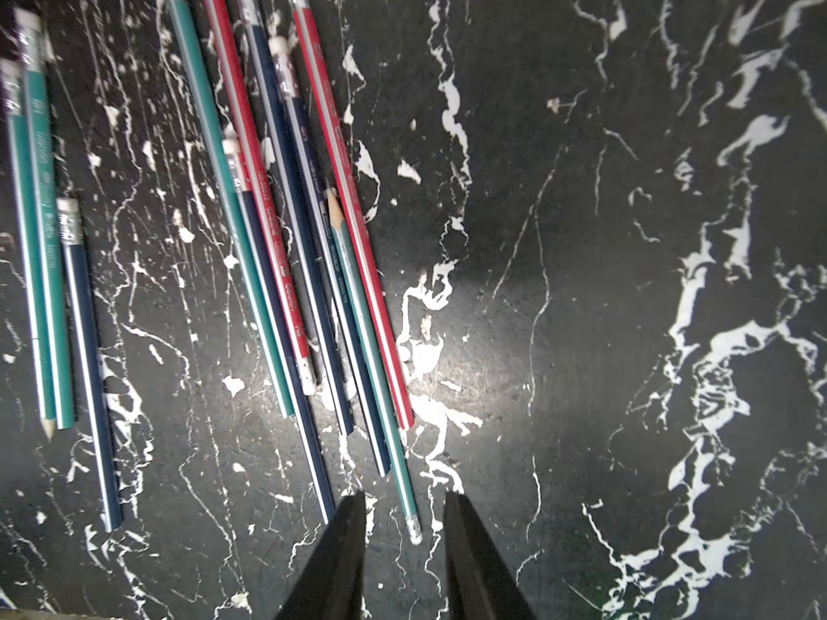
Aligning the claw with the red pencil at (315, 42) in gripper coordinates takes 0.04m to the left and 0.12m up.
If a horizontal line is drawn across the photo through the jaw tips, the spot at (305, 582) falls below it.
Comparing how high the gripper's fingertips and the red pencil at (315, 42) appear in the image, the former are lower.
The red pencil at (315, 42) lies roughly 0.16m from the fingertips.
